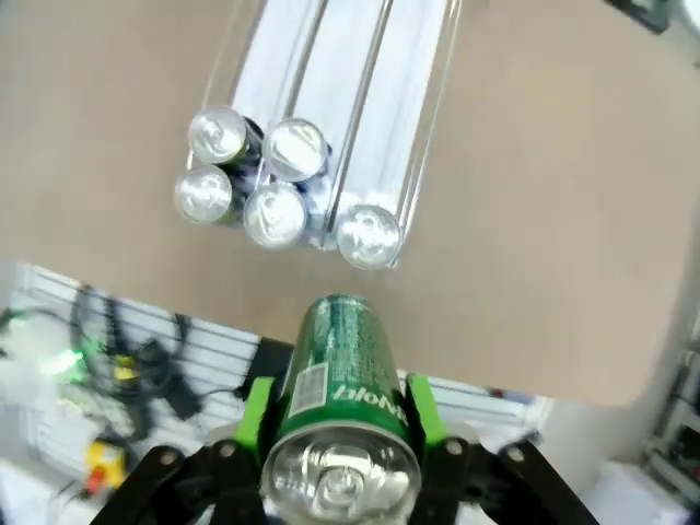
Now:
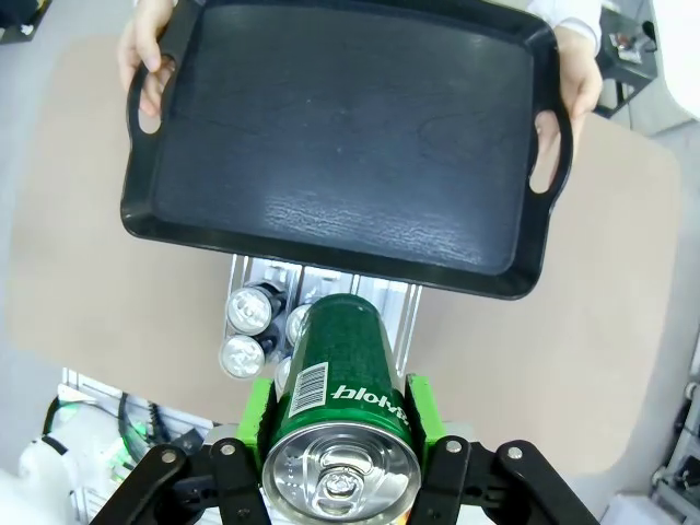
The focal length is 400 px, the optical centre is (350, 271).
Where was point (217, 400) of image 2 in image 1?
[176, 284]
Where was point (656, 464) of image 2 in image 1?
[649, 432]
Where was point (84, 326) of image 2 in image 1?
[37, 203]
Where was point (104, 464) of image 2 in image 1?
[53, 379]
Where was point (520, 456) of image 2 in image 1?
on the gripper
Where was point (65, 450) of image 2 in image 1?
[4, 354]
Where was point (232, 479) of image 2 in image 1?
on the gripper
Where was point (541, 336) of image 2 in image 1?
[565, 225]
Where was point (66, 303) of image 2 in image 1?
[21, 180]
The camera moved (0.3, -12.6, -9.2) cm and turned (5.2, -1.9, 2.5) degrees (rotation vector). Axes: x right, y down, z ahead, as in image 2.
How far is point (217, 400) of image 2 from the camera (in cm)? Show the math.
Same point in image 1: (176, 284)
Lens distortion: too large to triangulate
Depth ~ 55.2 cm
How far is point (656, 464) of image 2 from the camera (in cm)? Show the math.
Same point in image 1: (649, 432)
Lens distortion: too large to triangulate
Depth ~ 145.0 cm
